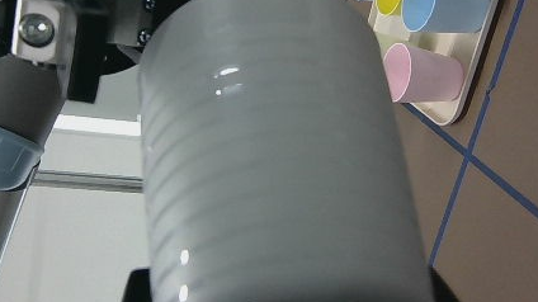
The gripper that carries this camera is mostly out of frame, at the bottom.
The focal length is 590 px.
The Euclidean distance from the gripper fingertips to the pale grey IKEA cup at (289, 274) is 61 millimeters.
